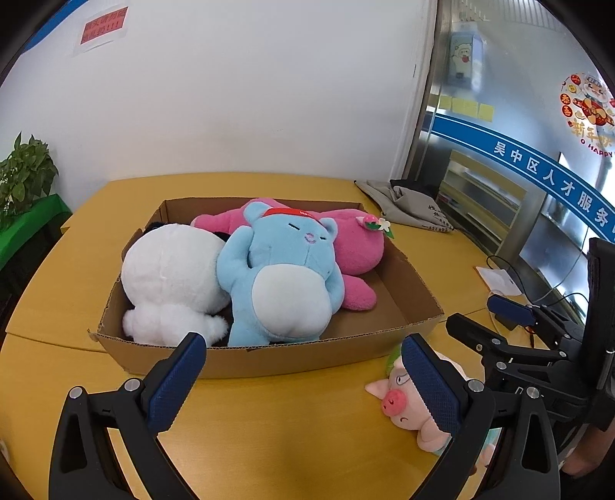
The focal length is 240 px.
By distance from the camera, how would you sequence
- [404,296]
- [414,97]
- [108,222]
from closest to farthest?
1. [404,296]
2. [108,222]
3. [414,97]

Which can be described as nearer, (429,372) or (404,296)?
(429,372)

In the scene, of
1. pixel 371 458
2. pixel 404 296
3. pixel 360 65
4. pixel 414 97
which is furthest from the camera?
pixel 414 97

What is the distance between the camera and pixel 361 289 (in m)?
0.37

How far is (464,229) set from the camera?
2.661 feet

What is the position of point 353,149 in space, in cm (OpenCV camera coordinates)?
(20.6, -50.0, 93.0)

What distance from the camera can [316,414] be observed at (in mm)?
247

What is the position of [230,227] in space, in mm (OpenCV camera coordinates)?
(-128, -64, 389)

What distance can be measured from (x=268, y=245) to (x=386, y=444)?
28.7 centimetres

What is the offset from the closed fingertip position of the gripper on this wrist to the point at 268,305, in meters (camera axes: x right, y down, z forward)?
(-0.039, 0.007, 0.114)

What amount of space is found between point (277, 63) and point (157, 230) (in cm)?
79.6

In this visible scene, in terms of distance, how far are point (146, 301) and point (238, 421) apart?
0.567 ft

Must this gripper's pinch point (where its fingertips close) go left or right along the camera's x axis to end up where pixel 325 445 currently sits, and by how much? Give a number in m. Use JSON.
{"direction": "right", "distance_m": 0.023}

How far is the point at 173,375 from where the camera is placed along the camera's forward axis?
0.07m

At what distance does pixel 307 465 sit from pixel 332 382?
11.9 centimetres

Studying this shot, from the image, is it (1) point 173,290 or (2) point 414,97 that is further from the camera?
(2) point 414,97

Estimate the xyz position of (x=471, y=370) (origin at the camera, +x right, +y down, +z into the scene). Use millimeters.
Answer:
(294, 187, 314)

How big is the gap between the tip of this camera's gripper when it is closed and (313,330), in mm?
143

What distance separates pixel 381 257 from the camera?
0.41 metres

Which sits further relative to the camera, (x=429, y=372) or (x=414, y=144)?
(x=414, y=144)

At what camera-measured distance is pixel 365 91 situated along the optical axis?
768 mm

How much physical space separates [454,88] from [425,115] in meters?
0.22

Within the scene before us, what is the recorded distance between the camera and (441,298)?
1.501 feet

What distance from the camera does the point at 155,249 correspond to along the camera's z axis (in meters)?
0.23

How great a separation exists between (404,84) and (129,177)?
1.25 meters

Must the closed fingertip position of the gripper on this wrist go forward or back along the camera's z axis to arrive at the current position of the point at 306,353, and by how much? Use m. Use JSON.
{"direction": "forward", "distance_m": 0.118}

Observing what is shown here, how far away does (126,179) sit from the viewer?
0.72 meters
